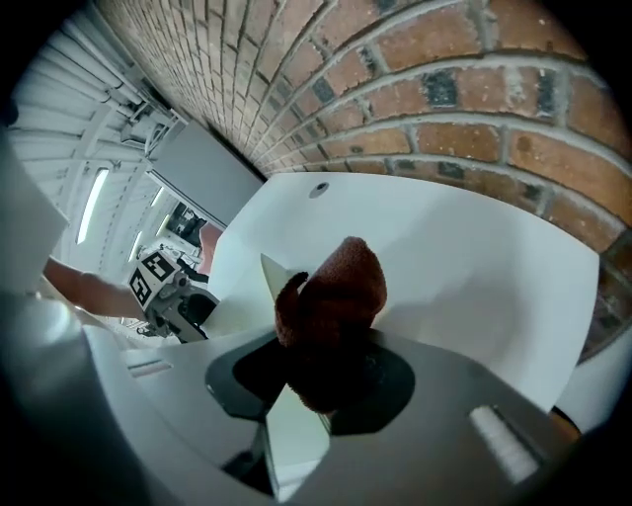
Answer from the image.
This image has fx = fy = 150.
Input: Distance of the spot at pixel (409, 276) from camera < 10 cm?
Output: no
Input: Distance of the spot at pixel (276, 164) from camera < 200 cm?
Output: yes
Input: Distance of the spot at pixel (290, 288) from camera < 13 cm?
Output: yes
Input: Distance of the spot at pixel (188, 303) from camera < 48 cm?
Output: yes
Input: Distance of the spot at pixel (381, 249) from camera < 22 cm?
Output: yes
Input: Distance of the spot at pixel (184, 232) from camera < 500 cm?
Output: yes
